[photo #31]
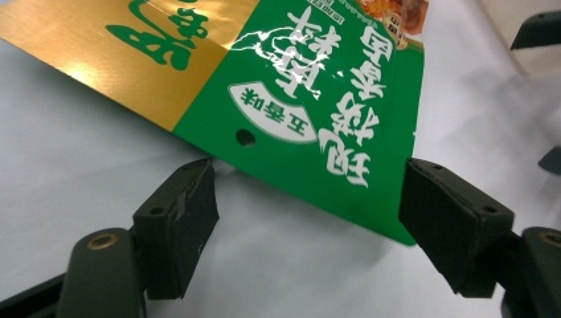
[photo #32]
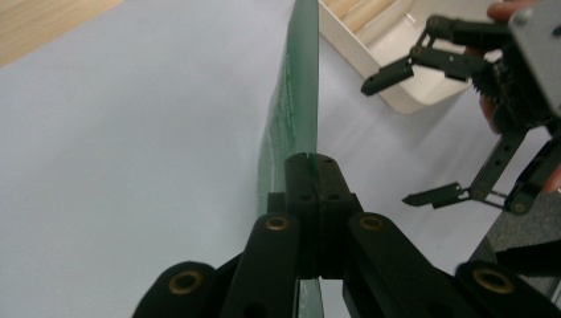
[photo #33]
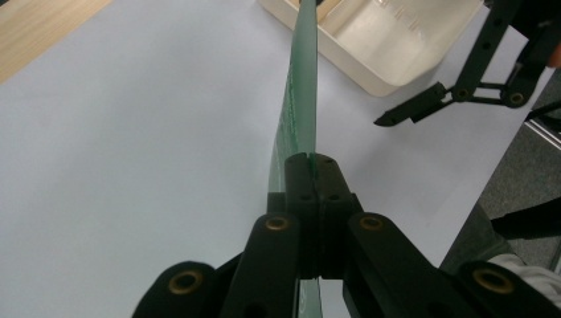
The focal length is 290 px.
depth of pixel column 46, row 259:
0.273 m
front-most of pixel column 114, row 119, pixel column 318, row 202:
pixel column 318, row 202
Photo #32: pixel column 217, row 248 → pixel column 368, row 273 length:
0.249 m
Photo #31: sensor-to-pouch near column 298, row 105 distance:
0.128 m
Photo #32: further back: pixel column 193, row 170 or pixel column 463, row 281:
pixel column 193, row 170
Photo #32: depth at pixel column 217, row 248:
0.288 m
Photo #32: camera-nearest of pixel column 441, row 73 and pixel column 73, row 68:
pixel column 73, row 68
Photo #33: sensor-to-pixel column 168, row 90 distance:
0.324 m
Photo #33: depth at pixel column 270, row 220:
0.075 m
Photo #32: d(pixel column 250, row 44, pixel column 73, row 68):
0.193 m
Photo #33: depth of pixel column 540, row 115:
1.104 m
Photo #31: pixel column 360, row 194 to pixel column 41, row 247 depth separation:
0.047 m
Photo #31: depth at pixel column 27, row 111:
0.089 m
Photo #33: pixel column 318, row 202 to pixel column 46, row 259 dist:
0.313 m
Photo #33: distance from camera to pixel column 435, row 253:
0.335 m
